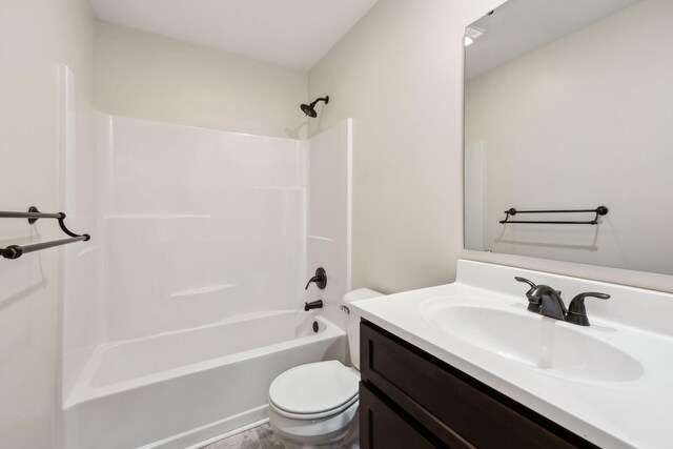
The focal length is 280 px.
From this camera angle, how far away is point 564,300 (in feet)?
2.74

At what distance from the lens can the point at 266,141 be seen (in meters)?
2.27

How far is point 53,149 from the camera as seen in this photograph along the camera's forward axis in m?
1.13

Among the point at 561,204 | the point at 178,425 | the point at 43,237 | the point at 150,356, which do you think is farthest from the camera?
the point at 150,356

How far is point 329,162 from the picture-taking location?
2.07m

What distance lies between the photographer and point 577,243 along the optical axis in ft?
2.75

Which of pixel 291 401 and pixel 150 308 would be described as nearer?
pixel 291 401

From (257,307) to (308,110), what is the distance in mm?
1608

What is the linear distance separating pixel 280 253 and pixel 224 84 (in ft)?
4.57

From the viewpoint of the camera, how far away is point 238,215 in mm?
2195

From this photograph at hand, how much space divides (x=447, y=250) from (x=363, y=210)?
25.1 inches

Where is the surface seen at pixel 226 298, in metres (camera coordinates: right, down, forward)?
(-0.84, 0.56, 2.14)

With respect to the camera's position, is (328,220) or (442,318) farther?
(328,220)

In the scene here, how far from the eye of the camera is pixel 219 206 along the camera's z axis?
83.7 inches

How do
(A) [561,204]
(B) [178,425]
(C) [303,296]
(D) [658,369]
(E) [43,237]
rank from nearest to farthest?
(D) [658,369]
(A) [561,204]
(E) [43,237]
(B) [178,425]
(C) [303,296]

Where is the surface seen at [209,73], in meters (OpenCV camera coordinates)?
(-0.95, -1.14, 2.10)

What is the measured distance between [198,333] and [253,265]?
24.1 inches

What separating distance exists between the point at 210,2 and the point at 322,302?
80.8 inches

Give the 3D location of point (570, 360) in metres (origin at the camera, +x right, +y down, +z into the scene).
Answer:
(0.60, 0.35, 0.72)

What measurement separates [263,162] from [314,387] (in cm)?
166

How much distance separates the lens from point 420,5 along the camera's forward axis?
1315 millimetres

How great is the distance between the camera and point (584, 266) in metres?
0.83

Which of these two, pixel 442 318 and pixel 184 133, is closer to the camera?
pixel 442 318
